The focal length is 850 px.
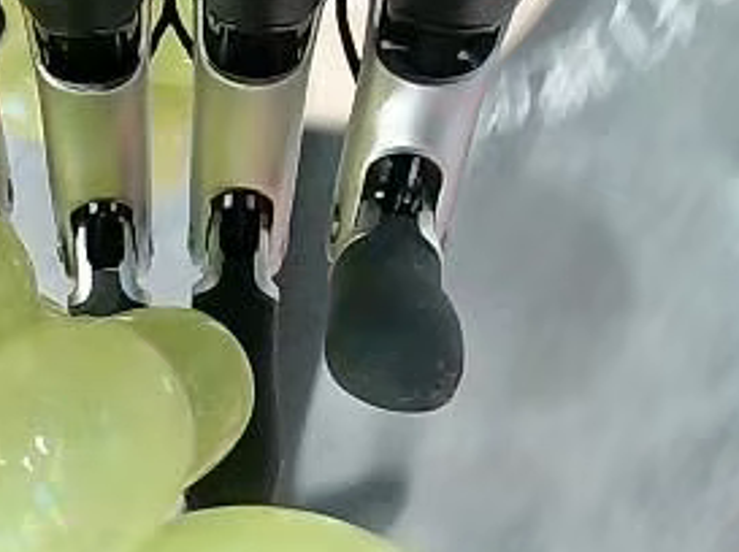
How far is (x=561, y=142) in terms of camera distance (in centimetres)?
38.3

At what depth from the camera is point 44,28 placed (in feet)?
0.42

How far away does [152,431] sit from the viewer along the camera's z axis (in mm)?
78

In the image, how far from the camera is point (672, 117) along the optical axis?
0.38 meters

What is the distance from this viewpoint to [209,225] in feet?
0.52

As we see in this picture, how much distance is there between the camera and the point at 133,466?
0.248 feet

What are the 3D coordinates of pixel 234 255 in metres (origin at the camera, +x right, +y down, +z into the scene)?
(-0.023, -0.004, 0.154)

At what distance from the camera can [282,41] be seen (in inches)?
5.61

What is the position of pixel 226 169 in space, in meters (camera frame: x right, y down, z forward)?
(-0.025, -0.019, 0.156)

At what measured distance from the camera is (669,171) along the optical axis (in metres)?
0.40

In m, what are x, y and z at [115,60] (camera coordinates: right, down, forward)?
(-0.039, -0.033, 0.134)

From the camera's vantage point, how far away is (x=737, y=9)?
0.35 metres
